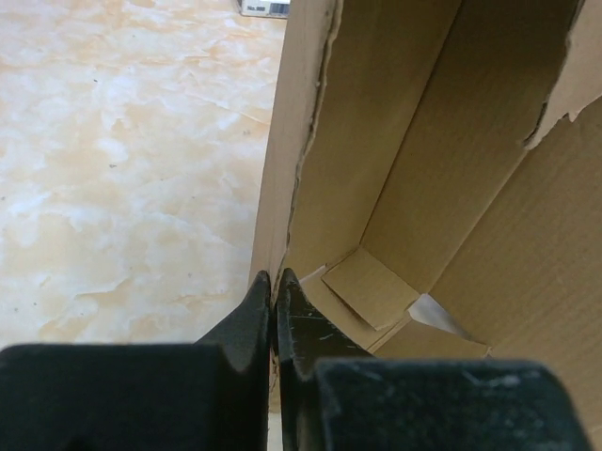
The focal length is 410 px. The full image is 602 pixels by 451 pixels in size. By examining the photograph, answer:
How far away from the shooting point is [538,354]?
0.21 m

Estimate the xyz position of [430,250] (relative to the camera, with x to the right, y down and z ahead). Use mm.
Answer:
(69, 13, 223)

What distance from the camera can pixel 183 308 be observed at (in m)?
0.21

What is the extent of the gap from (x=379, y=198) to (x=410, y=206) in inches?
0.66

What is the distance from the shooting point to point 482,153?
186 millimetres

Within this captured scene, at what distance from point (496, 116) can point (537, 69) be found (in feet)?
0.08

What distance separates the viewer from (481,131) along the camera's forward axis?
182 mm

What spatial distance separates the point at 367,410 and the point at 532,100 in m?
0.17

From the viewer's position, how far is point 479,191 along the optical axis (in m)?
0.20

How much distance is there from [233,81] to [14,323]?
244 mm

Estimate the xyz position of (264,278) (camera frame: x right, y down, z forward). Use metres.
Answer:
(-0.012, 0.017, 0.134)

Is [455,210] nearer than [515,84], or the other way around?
[515,84]

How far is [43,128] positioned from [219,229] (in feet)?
0.46

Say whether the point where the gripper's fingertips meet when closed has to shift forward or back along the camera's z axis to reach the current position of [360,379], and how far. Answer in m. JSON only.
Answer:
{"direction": "back", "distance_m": 0.116}

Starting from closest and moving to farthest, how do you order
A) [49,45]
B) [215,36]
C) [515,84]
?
[515,84] < [49,45] < [215,36]

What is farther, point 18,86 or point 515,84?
point 18,86

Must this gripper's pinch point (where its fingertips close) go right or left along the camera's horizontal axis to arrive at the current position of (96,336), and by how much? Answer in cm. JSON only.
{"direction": "left", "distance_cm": 9.1}

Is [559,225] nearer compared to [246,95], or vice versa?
[559,225]

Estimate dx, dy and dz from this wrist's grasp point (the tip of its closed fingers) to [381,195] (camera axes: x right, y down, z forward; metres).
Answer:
(0.052, -0.035, 0.073)

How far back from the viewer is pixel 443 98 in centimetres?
18.2

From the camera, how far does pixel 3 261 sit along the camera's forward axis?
0.20 m

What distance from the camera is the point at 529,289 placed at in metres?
0.20

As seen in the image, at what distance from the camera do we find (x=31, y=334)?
7.26 inches

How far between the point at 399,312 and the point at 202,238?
0.12 m

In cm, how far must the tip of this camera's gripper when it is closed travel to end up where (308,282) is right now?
7.6

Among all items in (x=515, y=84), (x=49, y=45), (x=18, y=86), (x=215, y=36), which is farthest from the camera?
(x=215, y=36)

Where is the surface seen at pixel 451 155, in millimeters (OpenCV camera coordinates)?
(70, -33, 194)
